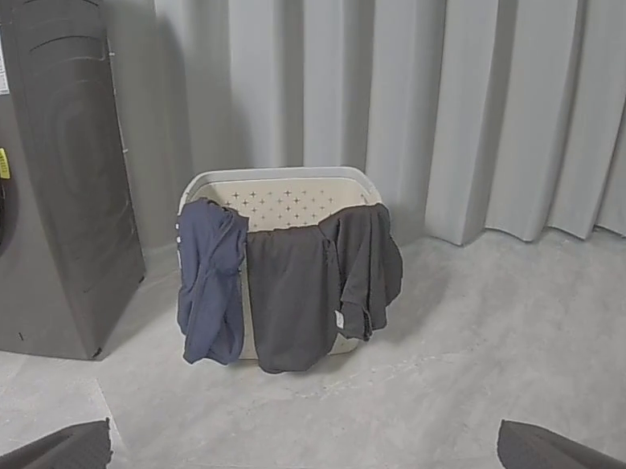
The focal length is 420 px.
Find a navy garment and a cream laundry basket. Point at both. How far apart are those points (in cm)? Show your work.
Navy garment: at (209, 240), depth ≈ 69.5 cm
Cream laundry basket: at (268, 197), depth ≈ 97.7 cm
Difference in the image plane ≈ 11.8 cm
Depth difference = 97.7 - 69.5 = 28.2 cm
Straight-line distance = √(difference in the image plane² + depth difference²) = √(11.8² + 28.2²) = 30.6 cm
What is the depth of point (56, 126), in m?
0.73
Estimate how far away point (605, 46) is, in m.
1.04
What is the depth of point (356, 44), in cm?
106.0
